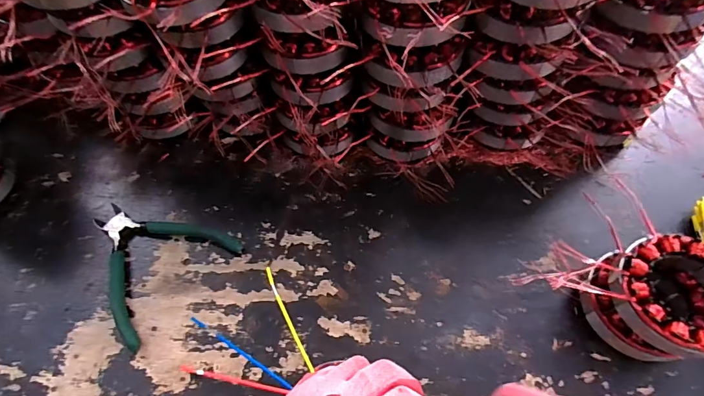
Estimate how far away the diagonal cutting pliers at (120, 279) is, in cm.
38.3
